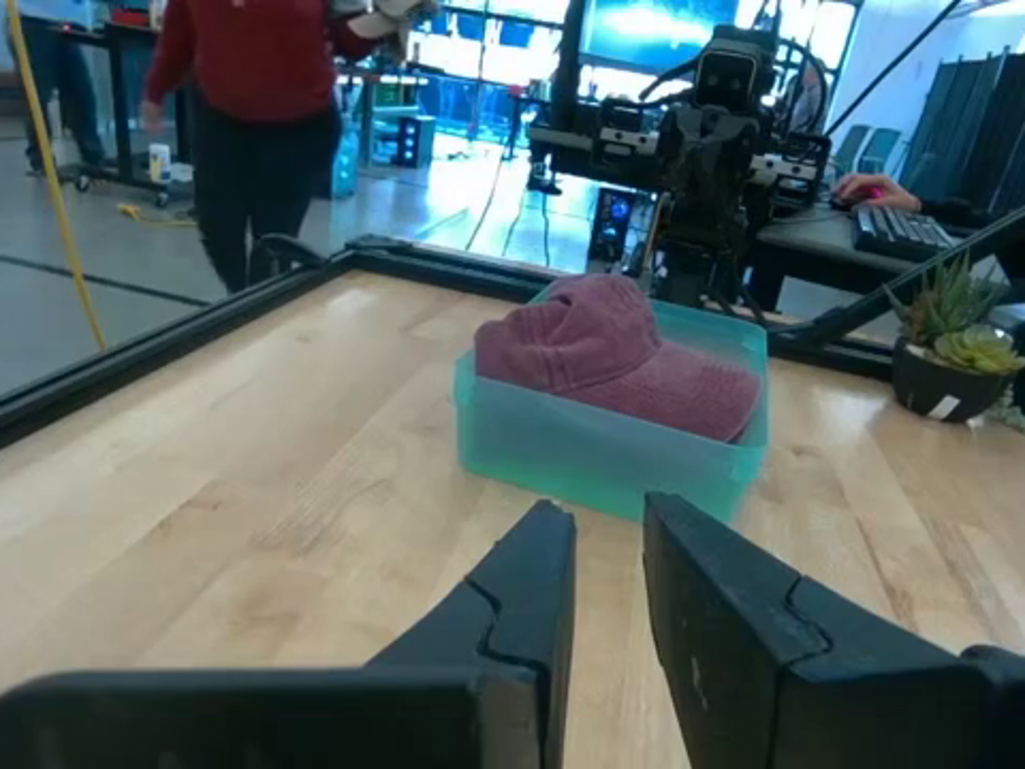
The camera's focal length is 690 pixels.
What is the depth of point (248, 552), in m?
0.33
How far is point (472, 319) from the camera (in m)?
0.69
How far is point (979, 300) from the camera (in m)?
0.64
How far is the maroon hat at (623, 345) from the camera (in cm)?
44.1
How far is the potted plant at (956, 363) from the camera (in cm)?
65.6
